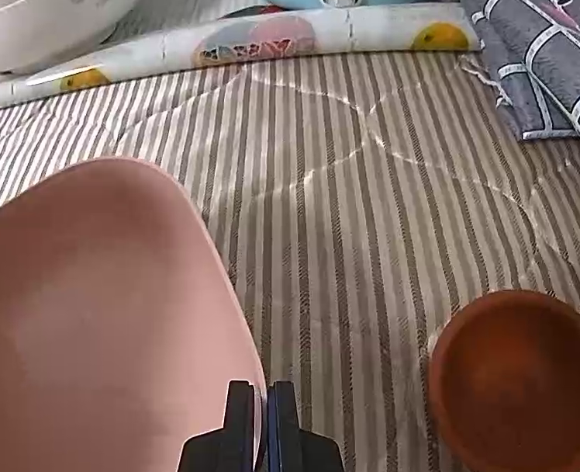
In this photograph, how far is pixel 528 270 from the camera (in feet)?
0.65

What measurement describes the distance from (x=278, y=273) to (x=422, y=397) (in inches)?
3.21

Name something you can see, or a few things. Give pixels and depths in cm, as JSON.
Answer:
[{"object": "pink square plate", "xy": [73, 327], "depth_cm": 15.6}]

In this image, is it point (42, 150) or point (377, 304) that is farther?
point (42, 150)

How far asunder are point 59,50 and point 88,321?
0.799 ft

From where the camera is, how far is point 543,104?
235 mm

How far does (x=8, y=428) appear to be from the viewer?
140 millimetres

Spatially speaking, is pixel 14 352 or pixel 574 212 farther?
pixel 574 212

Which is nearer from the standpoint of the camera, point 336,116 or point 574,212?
point 574,212

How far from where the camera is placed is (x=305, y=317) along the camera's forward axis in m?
0.20

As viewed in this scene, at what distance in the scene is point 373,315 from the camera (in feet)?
0.63

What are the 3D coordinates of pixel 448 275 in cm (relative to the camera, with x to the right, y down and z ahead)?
(6.9, 1.7, 20.0)

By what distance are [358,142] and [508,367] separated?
144mm

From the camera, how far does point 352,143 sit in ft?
0.84

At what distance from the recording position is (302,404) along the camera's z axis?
0.568ft

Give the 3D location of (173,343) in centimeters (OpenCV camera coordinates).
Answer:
(-3.8, 3.4, 14.8)

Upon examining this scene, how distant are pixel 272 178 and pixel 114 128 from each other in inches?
4.58

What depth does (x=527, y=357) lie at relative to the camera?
0.530 feet
